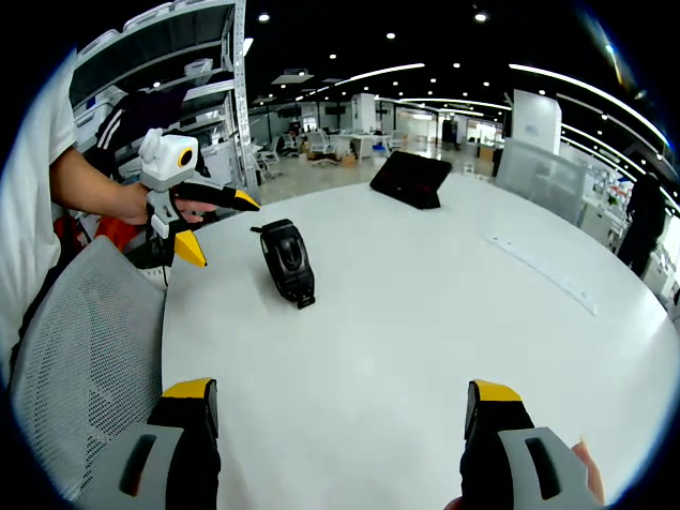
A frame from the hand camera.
Which is closer: the surface at (428, 91), the surface at (472, 254)?
The surface at (472, 254).
Which is closer: the surface at (424, 454), the surface at (179, 236)?
The surface at (424, 454).
Which is closer: the surface at (326, 162), the surface at (519, 227)?
The surface at (519, 227).
The surface at (346, 210) — depth?
51.2 cm.
How much distance lies between the surface at (346, 210) and the surface at (424, 454), point to point?
47.4 cm.
